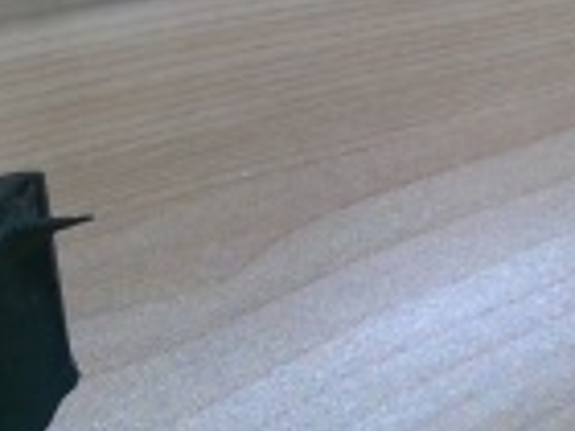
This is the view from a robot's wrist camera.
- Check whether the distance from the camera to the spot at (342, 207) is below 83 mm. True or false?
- False.
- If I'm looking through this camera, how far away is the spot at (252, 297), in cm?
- 16.1 cm.
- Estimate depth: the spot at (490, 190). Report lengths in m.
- 0.177 m.
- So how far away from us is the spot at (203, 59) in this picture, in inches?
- 7.4 in.
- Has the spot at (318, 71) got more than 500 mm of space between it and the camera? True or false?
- False.
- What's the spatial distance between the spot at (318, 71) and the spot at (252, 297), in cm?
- 5.5 cm.
